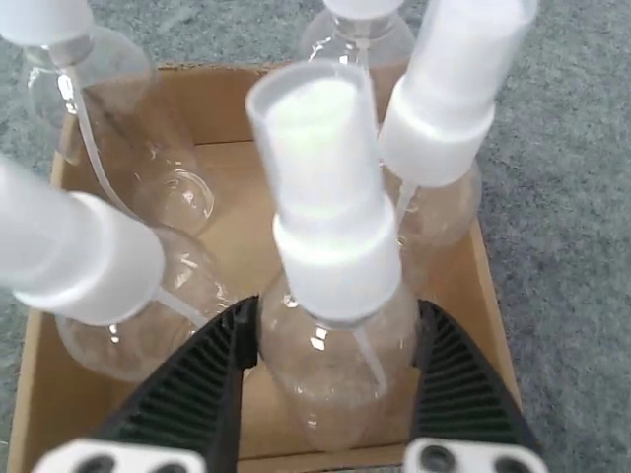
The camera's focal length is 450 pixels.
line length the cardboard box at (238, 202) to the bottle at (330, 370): 5.8 inches
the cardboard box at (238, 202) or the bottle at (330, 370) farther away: The cardboard box
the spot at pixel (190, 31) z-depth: 11.8 inches
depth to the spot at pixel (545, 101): 10.4 inches
